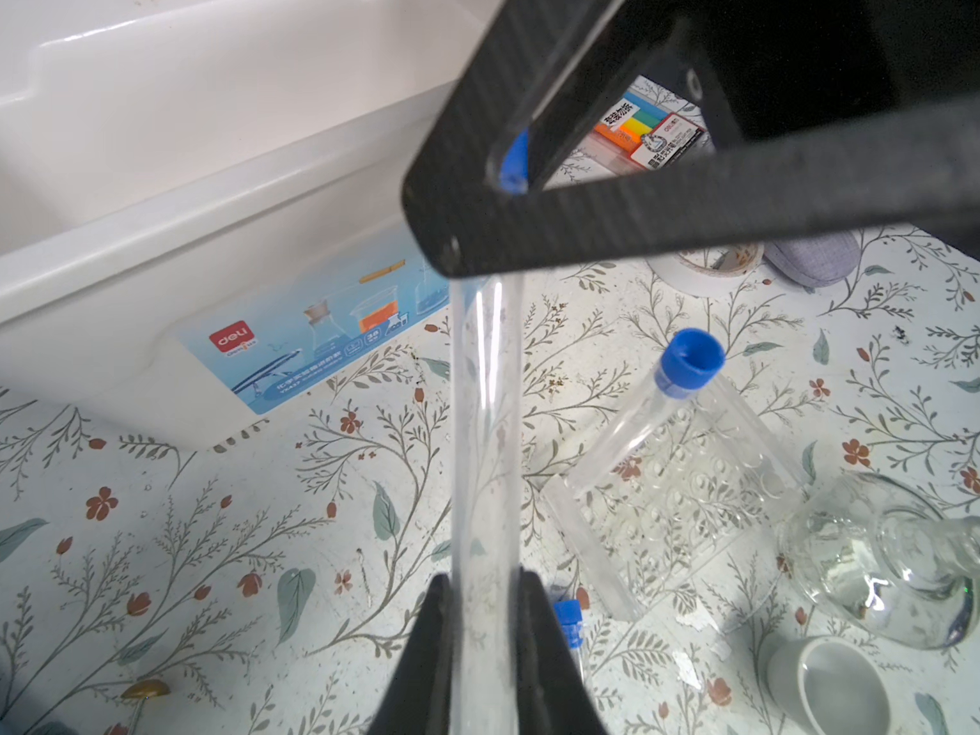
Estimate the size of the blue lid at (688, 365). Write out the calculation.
Physical size ≈ 1.8 cm
Opposite edges: (675, 386), (709, 334)
Size in the image = √((709 − 675)² + (386 − 334)²) = 62 px
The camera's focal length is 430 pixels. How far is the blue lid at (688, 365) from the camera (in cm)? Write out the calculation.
Depth = focal length × physical size / size in the image = 430 × 1.8 / 62 = 12.5 cm
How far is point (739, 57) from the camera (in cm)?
8.6
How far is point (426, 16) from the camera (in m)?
0.33
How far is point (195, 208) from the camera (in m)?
0.13
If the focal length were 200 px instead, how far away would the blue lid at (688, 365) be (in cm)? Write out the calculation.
Depth = focal length × physical size / size in the image = 200 × 1.8 / 62 = 5.8 cm
